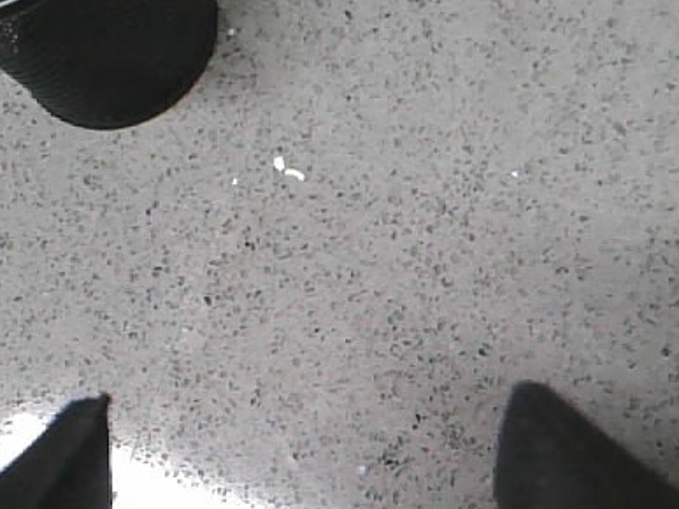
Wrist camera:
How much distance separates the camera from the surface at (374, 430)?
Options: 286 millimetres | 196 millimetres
286 millimetres
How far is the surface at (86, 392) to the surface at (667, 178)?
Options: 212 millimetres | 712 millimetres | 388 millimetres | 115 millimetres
212 millimetres
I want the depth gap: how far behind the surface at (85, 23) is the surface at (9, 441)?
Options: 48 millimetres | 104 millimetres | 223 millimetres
48 millimetres
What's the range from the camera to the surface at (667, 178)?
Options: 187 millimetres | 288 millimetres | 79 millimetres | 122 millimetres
288 millimetres
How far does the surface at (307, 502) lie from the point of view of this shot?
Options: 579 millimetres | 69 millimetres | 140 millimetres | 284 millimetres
284 millimetres
